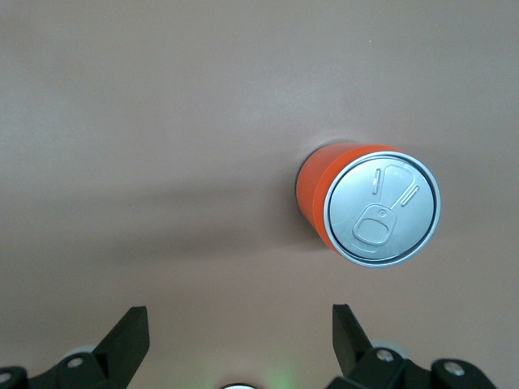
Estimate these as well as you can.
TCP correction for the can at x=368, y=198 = right: 164mm, up: 24mm
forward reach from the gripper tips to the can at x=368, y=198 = 282mm
